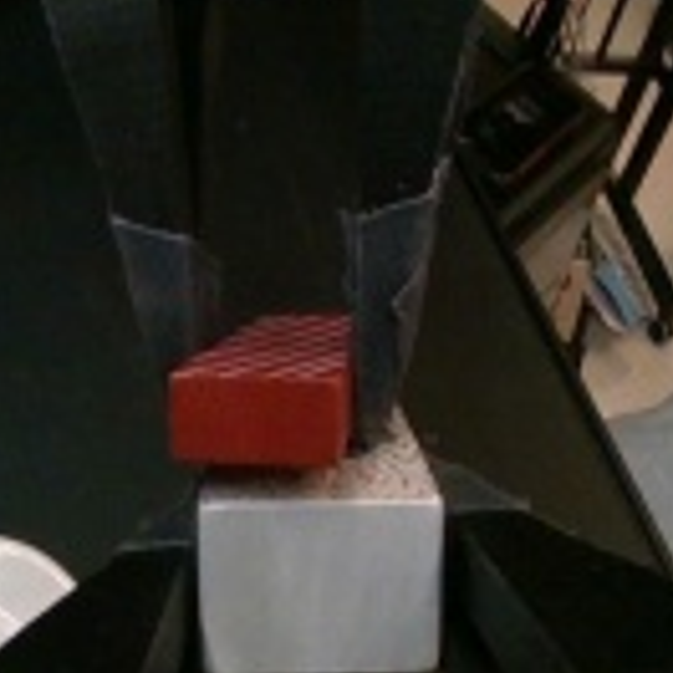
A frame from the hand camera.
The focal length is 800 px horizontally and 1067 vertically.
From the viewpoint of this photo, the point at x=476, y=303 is 445 millimeters away.
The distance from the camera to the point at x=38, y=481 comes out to 327 millimeters.
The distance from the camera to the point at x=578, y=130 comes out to 886 millimeters.
